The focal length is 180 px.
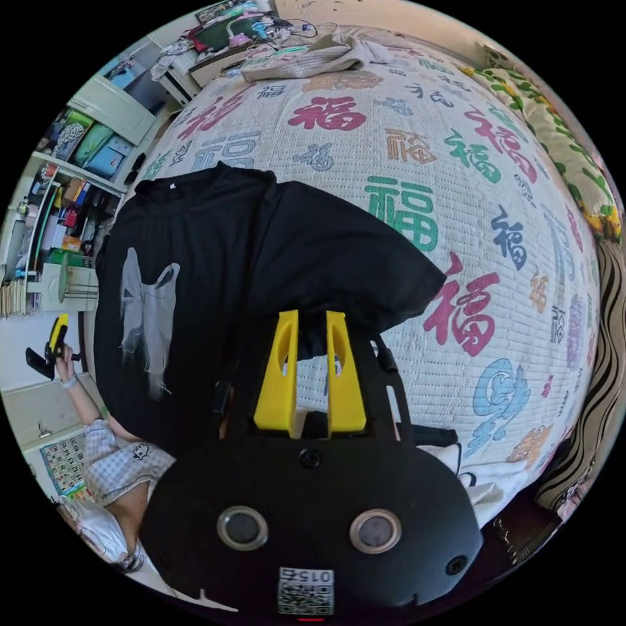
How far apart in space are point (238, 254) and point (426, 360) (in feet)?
1.050

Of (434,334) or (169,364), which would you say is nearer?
(434,334)

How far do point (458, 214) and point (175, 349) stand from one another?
0.553m

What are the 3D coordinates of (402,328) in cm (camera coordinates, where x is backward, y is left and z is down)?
(-23.6, -12.4, 1.5)

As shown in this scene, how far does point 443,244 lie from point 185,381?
1.676 ft

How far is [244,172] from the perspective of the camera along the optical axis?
10.29 inches

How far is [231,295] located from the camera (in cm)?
26.4

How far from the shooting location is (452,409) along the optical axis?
0.223 meters

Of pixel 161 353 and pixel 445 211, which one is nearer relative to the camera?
pixel 445 211

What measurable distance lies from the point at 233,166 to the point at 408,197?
33.3cm

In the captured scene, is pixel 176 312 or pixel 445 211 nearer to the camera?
pixel 445 211

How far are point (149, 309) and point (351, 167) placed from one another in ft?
1.573

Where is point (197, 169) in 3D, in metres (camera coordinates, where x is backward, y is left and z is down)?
(-0.280, 0.256, -0.327)

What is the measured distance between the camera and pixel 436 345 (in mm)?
230

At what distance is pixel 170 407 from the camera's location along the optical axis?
1.026 feet

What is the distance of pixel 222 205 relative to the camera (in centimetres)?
26.5

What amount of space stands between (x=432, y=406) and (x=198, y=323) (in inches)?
15.97

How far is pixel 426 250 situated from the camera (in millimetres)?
225

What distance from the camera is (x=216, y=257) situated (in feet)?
0.870

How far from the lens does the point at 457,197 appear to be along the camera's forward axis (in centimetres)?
20.2

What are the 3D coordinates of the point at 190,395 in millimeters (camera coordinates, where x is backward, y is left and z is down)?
(-299, 243, 155)
